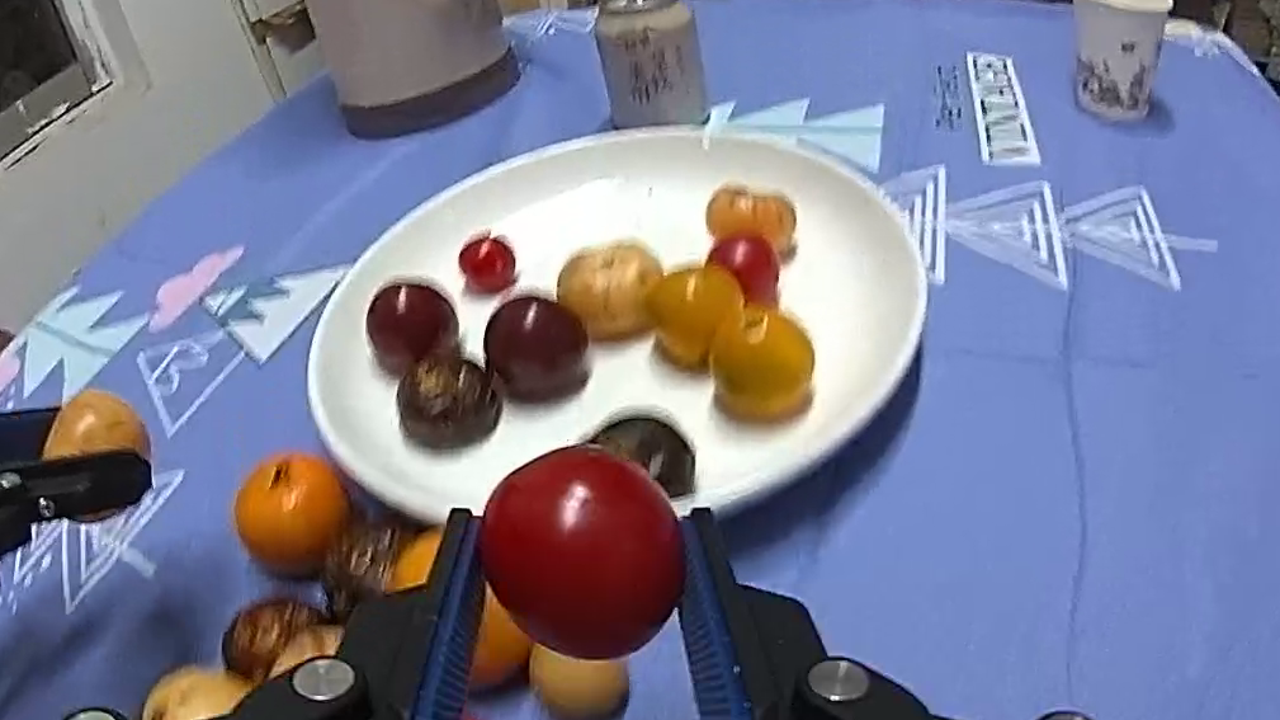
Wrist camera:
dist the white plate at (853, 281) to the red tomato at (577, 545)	10 inches
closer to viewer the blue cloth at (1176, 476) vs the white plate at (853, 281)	the blue cloth
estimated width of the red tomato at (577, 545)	1 inch
